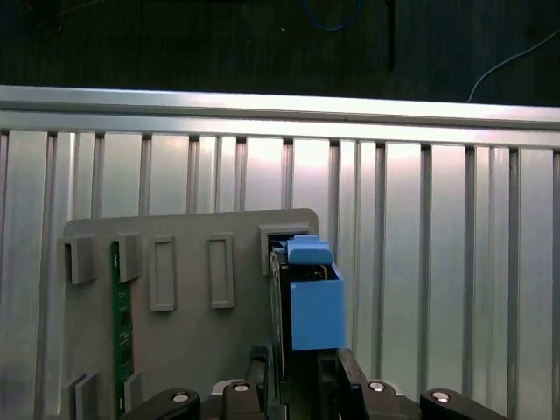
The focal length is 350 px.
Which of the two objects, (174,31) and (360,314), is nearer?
(360,314)

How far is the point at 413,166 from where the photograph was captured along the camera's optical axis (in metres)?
0.30

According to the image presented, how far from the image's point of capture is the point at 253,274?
27.7 centimetres

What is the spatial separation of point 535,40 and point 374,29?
0.55 metres

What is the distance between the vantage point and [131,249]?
25.9cm

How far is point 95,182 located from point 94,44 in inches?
41.11

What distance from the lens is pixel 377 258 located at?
0.965ft

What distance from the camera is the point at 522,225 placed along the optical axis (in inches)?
11.78

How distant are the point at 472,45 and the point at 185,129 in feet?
3.98

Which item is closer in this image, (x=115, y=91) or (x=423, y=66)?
(x=115, y=91)

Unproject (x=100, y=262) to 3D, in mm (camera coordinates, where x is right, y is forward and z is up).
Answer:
(-141, 270, -38)

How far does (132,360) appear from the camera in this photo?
0.887 ft

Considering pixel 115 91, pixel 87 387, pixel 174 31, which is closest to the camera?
pixel 87 387

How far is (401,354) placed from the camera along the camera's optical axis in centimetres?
29.1

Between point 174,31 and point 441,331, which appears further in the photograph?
point 174,31

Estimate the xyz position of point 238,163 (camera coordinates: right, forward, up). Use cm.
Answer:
(-3.5, 29.2, 4.3)

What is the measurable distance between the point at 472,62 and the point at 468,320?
3.715 feet

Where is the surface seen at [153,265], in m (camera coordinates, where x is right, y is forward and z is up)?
(-0.099, 0.268, -0.040)

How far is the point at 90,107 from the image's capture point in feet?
0.94

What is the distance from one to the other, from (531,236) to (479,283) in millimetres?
62

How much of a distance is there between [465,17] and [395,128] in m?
1.15

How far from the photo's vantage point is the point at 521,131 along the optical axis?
0.30 meters

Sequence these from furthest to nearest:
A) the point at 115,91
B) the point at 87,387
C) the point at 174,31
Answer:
1. the point at 174,31
2. the point at 115,91
3. the point at 87,387
